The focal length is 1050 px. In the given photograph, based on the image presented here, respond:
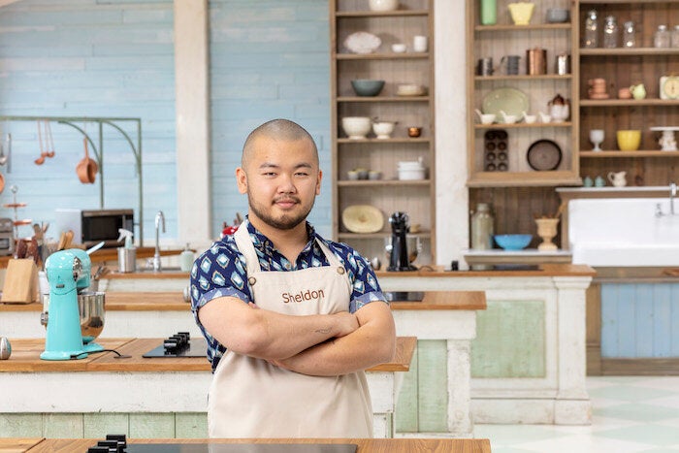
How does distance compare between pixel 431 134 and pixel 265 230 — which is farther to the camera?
pixel 431 134

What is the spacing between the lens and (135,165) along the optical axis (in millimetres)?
9273

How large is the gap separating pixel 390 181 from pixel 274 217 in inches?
238

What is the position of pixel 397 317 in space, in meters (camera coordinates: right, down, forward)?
(0.26, 0.40, 4.64)

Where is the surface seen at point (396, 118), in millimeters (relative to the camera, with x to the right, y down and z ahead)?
(451, -856, 8312)

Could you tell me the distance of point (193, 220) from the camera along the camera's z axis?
361 inches

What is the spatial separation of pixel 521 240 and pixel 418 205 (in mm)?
1043

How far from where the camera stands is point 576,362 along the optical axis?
5.82 metres

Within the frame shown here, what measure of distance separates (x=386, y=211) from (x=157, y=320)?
4.02 meters

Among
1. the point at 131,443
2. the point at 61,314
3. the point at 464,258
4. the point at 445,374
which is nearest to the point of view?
the point at 131,443

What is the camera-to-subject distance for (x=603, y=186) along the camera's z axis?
7941 millimetres

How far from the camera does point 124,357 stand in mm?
3115

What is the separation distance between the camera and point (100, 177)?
8.74 m

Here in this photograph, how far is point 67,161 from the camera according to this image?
30.5ft

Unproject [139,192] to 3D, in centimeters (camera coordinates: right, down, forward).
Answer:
(-174, -30, 909)

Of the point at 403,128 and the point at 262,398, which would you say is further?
the point at 403,128

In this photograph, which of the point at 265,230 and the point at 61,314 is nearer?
the point at 265,230

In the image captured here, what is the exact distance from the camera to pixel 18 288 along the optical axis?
166 inches

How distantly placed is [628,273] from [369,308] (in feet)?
17.9

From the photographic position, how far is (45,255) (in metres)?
4.88

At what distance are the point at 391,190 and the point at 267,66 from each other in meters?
1.73

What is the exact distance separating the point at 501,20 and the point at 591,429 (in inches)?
133

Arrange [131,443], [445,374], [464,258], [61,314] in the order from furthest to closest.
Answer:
[464,258] > [445,374] > [61,314] > [131,443]
